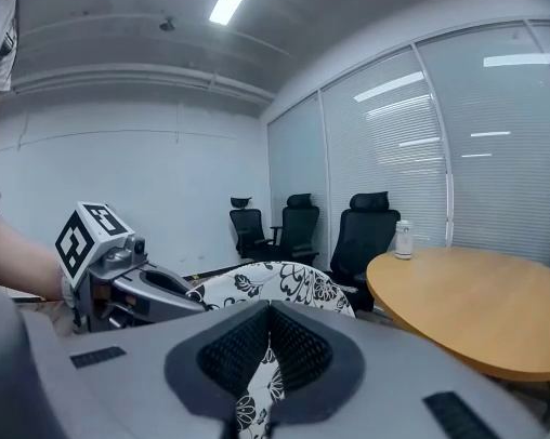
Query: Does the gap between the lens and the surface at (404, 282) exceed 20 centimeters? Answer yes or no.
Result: Yes.
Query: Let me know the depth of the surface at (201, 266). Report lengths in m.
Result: 2.190 meters.
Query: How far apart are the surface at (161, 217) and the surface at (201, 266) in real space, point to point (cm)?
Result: 88.0 centimeters.
